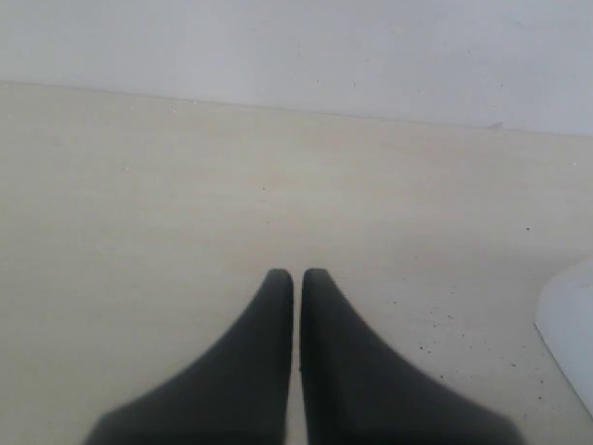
What's the camera depth reading for the spot at pixel (x=462, y=430)? Reply in plain English. -> Roughly 5.4 cm.
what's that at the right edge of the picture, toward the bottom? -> it's a smooth white object with a rounded corner, mostly cut off by the edge of the photo.
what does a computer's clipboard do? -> it temporarily holds stuff you copy or cut so you can paste it somewhere else.
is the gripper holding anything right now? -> no, nothing that can be seen
Is the spot at pixel (x=483, y=129) nearer the camera than the table at (x=138, y=182) is? True or false? -> False
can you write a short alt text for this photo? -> dark gripper fingers over a mostly bare, pale surface with a white backdrop.
Determine whether the spot at pixel (x=324, y=312) is positioned at a distance of less than 5 cm from the camera. True or false? -> False
How far is the spot at pixel (x=73, y=35) from me, looking through this camera? Reply in plain English. -> 60.9 cm from the camera.
